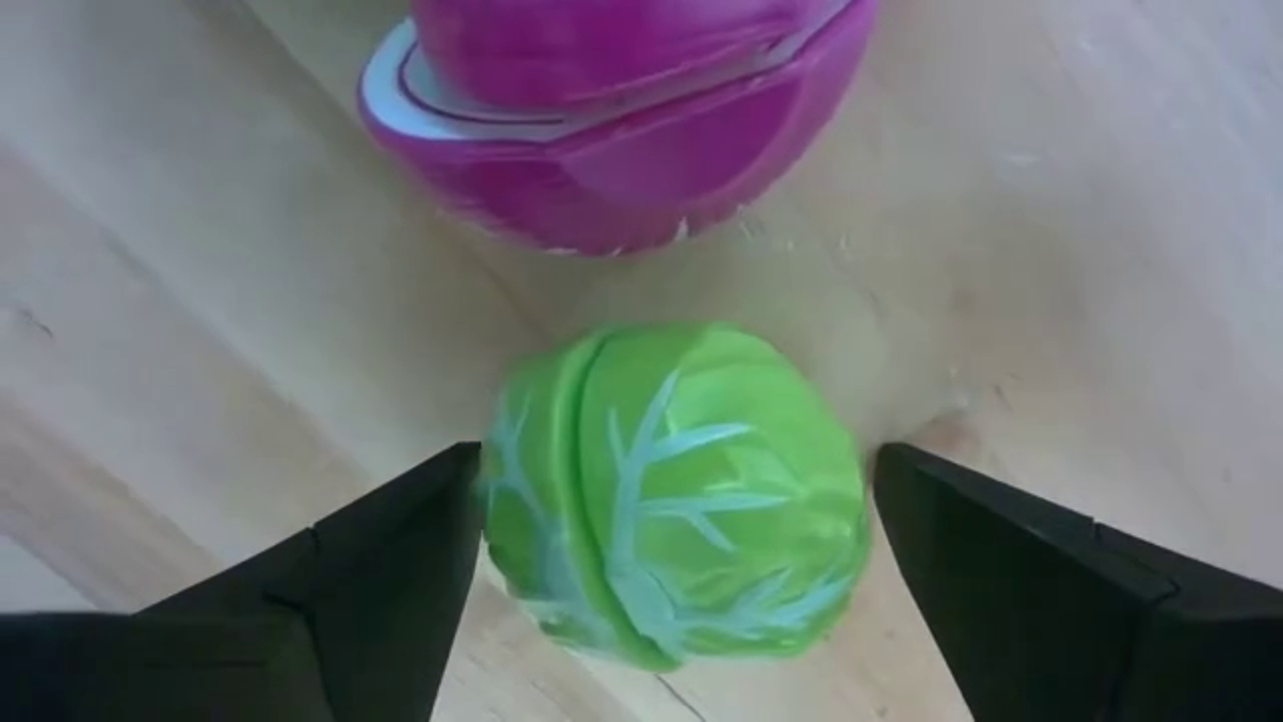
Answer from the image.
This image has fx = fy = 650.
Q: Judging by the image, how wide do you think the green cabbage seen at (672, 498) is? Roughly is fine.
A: around 5 centimeters
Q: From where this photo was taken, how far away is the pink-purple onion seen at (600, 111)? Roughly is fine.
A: around 6 centimeters
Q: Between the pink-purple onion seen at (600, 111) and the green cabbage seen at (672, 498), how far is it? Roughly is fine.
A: around 4 centimeters
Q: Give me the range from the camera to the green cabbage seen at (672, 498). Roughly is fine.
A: around 8 centimeters
